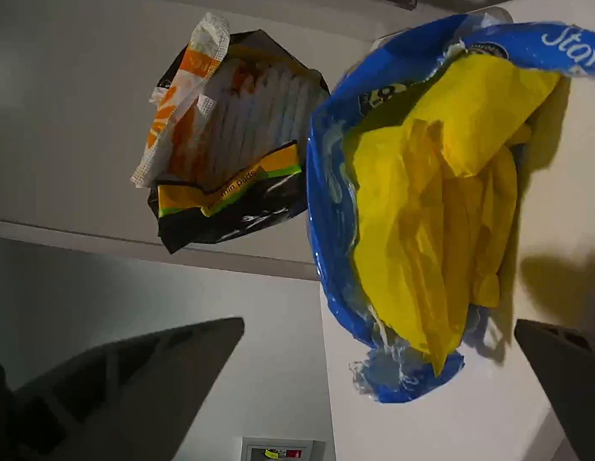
what depth is the torn blue bag located at (329, 144) at
Answer: about 0.182 metres
For the surface at (294, 294) and the surface at (481, 40), whose distance to the camera is larger?
Answer: the surface at (294, 294)
What's the range from the camera to the surface at (469, 133)?
Answer: about 0.137 metres
Find the distance between the surface at (555, 424) and the camera.
Answer: about 0.142 metres
Measured from the camera, is the surface at (577, 287) farther than the surface at (185, 20)? (Y/N)
Answer: N
How far off is the surface at (469, 133) from the torn blue bag located at (329, 144)?
Answer: about 0.065 metres
Give me the range from the camera to the surface at (274, 342).
Answer: about 2.583 metres
